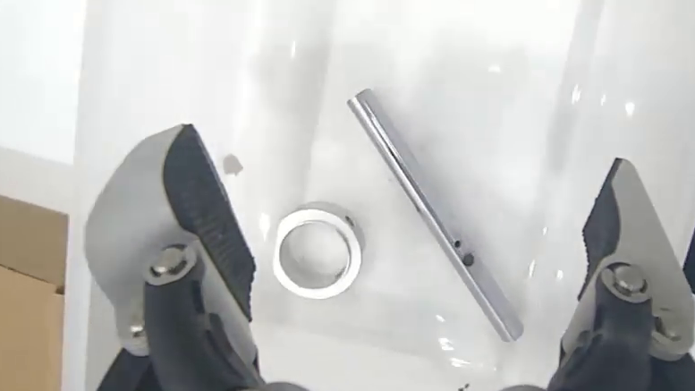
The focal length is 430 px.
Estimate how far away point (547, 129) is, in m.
0.212
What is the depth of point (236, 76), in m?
0.224
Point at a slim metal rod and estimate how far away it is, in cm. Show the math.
Position in the image: (485, 290)
Opposite edges: (357, 94), (516, 338)
Size in pixels = √((516 - 357)² + (338 - 94)²) = 291 px
Physical size ≈ 15.2 cm
Depth = focal length · physical size / size in pixels = 430 · 15.2 / 291 = 22.5 cm
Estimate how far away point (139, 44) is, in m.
0.227
